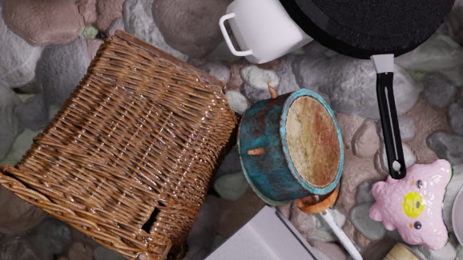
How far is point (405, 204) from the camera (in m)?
0.80
